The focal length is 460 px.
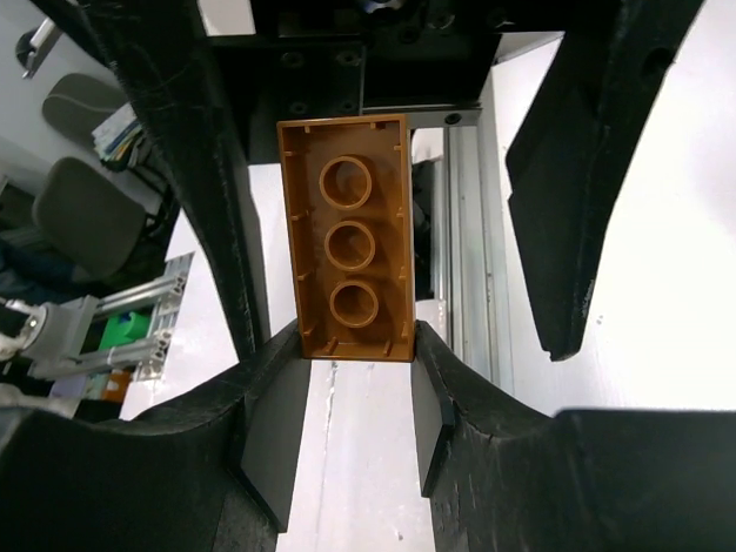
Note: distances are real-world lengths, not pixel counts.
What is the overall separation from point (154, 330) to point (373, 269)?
790mm

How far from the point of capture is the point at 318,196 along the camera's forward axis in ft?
0.394

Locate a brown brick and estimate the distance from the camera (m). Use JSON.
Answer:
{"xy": [348, 239], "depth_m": 0.121}

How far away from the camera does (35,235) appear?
2420 mm

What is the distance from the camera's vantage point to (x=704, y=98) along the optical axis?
0.441 metres

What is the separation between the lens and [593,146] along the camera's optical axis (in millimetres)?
112

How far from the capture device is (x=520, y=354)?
0.442 meters

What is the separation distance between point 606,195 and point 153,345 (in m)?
0.788

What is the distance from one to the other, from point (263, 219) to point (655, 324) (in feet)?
1.950

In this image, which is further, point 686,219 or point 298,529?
point 298,529

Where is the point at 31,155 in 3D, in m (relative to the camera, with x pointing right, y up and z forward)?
(-1.776, 0.636, 2.439)

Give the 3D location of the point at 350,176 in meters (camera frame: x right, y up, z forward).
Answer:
(-0.004, 0.025, 0.117)

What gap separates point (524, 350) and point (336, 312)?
0.360 meters

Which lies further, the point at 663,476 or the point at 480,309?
the point at 480,309

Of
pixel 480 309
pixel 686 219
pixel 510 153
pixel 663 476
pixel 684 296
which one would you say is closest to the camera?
pixel 663 476

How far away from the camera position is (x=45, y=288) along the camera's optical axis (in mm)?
2148

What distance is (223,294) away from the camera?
0.115 metres

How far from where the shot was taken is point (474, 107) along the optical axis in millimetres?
159
